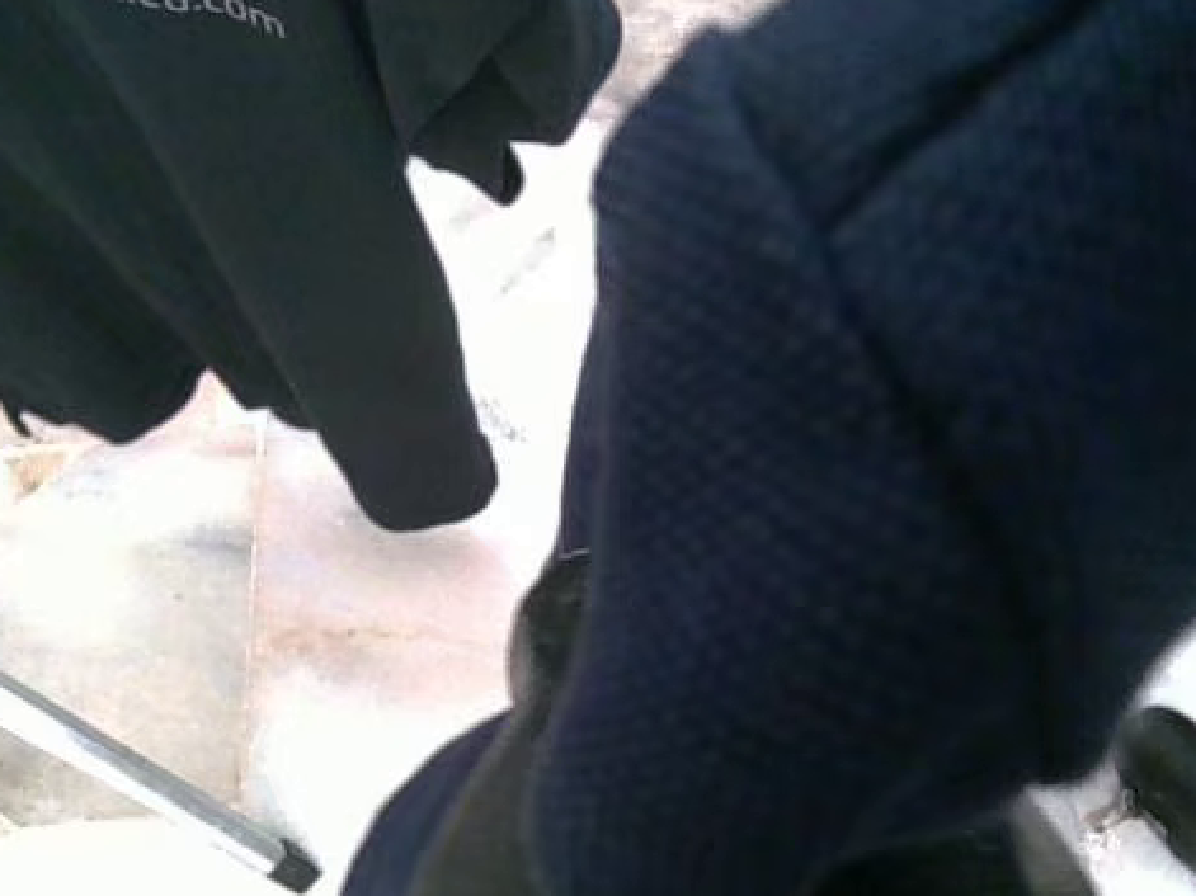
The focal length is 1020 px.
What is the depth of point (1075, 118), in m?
0.05
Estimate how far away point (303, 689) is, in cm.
78.5
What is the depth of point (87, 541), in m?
0.85
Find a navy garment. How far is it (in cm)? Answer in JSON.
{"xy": [1024, 272], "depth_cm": 5.0}
